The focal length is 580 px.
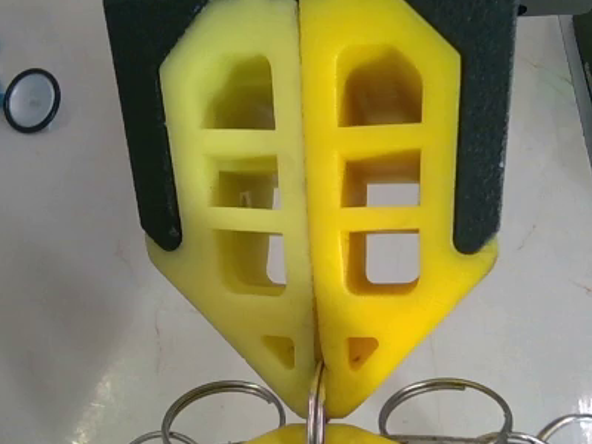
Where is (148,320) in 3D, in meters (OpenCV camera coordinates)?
(-0.074, 0.050, 0.294)

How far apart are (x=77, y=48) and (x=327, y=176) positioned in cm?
45.8

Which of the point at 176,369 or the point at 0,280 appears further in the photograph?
the point at 0,280

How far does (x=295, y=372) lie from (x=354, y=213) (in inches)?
1.06

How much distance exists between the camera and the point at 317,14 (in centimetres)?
7.2

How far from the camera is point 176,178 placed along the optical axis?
0.083m

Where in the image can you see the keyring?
(314, 429)

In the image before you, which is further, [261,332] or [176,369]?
[176,369]

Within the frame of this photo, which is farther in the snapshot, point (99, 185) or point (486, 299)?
point (99, 185)

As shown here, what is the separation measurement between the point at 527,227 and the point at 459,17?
26.8cm

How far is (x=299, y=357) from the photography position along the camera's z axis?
0.087 metres

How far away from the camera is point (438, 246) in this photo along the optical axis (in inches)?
3.07

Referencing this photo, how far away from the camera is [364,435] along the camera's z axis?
0.083 meters

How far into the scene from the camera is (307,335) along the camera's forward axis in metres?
0.086

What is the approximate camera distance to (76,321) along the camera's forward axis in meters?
0.297

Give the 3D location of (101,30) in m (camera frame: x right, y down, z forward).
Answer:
(-0.162, -0.159, 0.491)

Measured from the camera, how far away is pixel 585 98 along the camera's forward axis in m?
0.383
